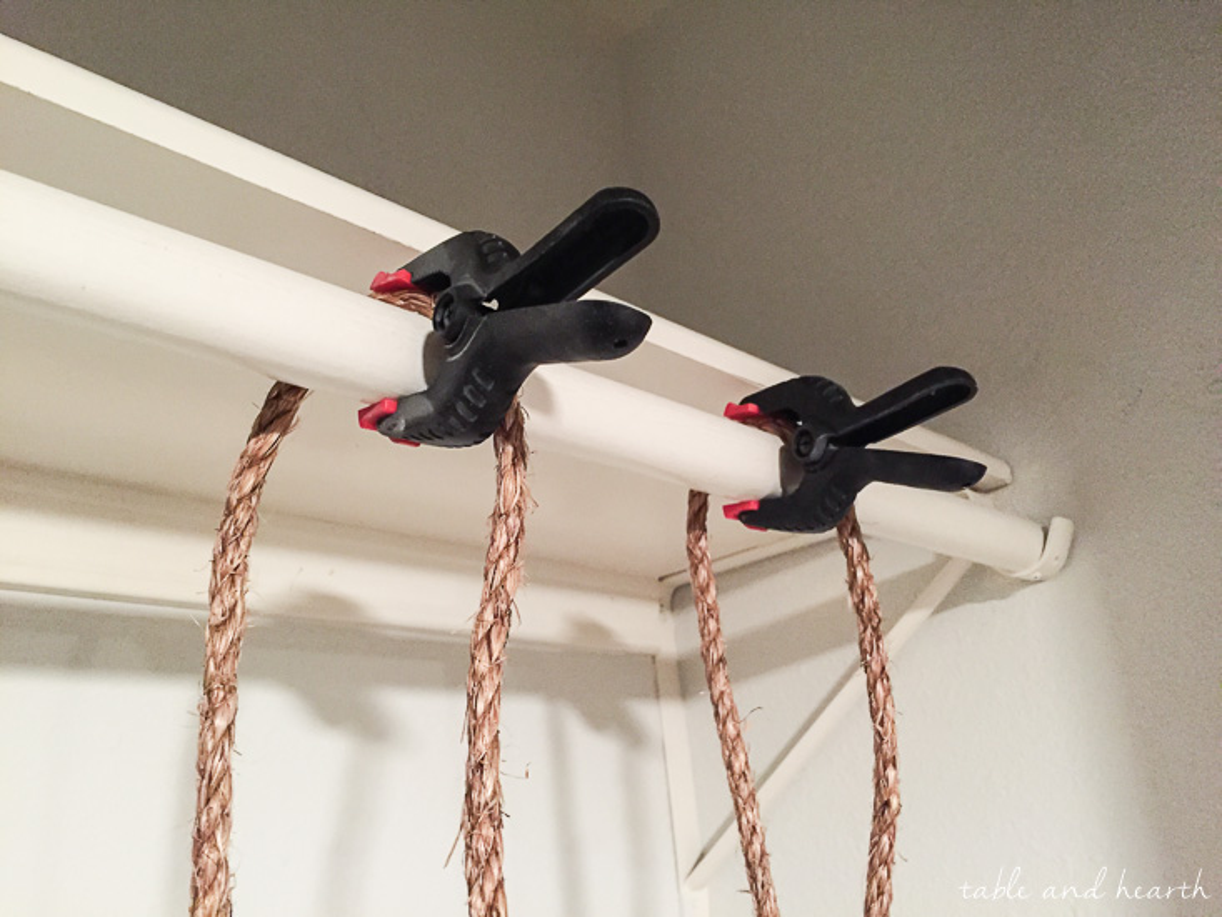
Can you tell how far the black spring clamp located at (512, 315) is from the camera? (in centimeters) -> 41.0 cm
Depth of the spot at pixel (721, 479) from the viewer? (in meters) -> 0.506 m
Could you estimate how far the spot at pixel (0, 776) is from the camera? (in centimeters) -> 53.6 cm
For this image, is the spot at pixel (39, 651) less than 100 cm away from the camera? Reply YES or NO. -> YES
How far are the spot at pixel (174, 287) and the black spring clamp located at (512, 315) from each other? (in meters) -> 0.101 m
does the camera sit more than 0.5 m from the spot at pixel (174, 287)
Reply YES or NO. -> NO
